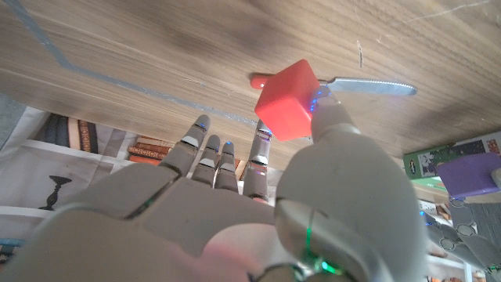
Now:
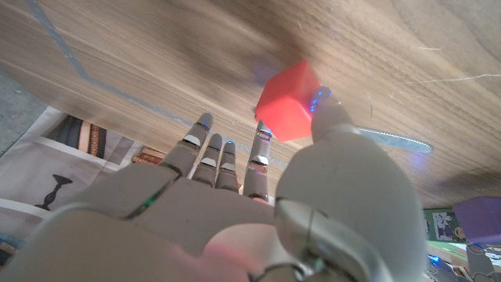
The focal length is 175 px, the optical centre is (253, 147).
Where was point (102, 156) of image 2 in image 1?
[97, 151]
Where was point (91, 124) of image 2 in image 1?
[79, 120]
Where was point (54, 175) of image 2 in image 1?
[51, 176]
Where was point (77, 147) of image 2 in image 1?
[69, 145]
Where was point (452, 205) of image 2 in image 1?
[434, 145]
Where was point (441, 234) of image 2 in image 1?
[425, 171]
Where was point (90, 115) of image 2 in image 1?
[75, 110]
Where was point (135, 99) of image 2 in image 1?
[123, 83]
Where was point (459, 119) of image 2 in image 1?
[439, 55]
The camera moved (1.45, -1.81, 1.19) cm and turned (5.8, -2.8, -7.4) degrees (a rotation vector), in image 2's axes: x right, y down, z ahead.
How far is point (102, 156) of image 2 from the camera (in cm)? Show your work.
In image 1: (97, 151)
Lens distortion: small
Without the rotation = (97, 151) rotated by (-5.8, 2.8, 7.4) degrees = (111, 149)
Disparity in x = 111 − 102 = 9 px, too small to triangulate
Depth ≈ 49.7 cm
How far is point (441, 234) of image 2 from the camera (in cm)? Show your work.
In image 1: (425, 171)
Lens distortion: small, but non-square pixels can throw off triangulation
Depth ≈ 30.4 cm
